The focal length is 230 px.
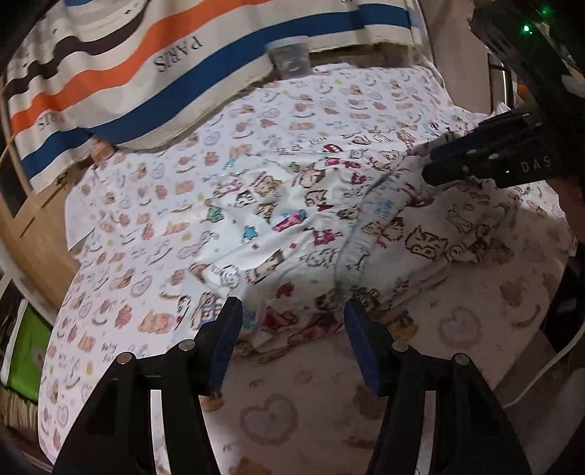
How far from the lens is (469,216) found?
0.474ft

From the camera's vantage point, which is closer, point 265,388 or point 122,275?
point 265,388

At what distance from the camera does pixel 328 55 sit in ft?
1.548

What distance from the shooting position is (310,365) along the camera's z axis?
11.7 centimetres

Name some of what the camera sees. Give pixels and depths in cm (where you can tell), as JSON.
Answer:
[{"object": "bear-print sheet", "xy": [146, 205], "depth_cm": 41.3}, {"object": "wooden door", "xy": [29, 219]}]

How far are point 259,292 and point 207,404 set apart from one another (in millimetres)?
83

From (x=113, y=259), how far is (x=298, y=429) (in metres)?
0.368

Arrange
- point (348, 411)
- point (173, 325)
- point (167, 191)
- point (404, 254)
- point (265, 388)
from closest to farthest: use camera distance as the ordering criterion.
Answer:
point (348, 411) → point (265, 388) → point (404, 254) → point (173, 325) → point (167, 191)

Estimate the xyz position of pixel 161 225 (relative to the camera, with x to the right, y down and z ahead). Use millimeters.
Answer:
(-203, -29, 308)

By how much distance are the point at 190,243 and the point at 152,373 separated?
0.699 ft

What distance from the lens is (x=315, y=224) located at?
0.165 meters

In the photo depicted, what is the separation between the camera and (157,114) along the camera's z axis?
0.314 m

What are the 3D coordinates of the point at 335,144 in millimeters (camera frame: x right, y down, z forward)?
(60, -137, 284)

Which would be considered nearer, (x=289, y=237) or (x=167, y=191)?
(x=289, y=237)

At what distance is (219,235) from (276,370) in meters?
0.139

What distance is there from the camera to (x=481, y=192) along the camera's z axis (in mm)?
164

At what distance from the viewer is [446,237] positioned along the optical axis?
0.136m

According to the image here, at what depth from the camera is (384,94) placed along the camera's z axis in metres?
0.417
